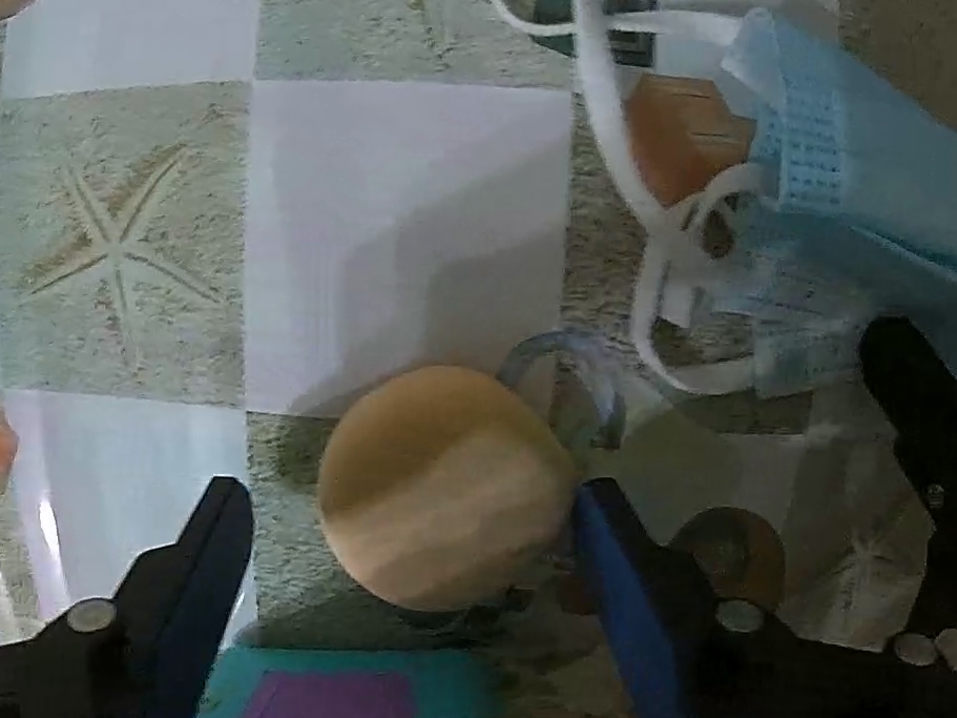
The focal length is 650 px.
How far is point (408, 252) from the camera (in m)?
0.10
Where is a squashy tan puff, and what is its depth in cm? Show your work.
Location: (443, 487)
Edge pixels: (367, 590), (513, 391)
Apparent size = sqrt((513 - 367)**2 + (590 - 391)**2) = 247 px
Actual size ~ 4.0 cm
Distance = focal length * actual size / apparent size = 650 * 4.0 / 247 = 10.5 cm
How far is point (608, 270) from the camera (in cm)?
10.0
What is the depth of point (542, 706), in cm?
11.9
